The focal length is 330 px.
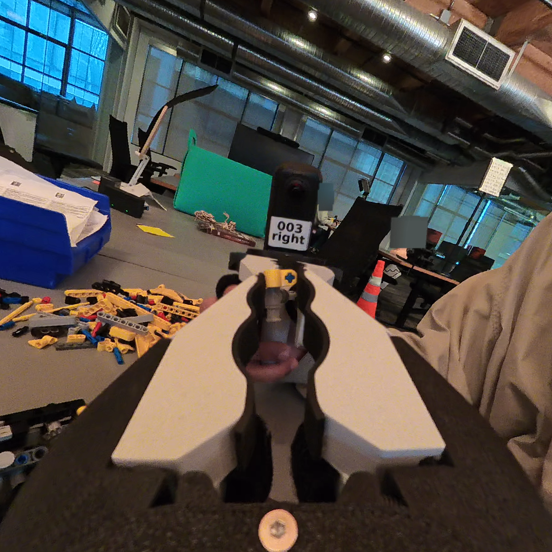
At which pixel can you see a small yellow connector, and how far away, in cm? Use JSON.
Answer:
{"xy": [275, 276], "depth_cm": 14.2}

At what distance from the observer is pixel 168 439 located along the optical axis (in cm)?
6.5

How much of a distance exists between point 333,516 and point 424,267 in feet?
12.37

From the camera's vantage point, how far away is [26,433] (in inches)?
6.87

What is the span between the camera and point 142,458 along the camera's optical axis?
2.42 inches

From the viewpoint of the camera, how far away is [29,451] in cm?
17.3

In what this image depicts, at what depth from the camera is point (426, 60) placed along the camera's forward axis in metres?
3.50

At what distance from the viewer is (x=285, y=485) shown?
245 millimetres

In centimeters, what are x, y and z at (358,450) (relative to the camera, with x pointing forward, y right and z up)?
(6.2, 1.7, -3.6)

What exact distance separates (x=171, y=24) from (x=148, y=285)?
246.12 inches

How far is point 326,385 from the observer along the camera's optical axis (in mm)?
77

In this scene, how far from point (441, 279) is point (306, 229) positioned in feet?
11.43

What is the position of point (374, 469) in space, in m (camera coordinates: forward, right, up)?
(0.060, 0.019, -0.038)

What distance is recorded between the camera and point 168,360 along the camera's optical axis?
3.35 inches
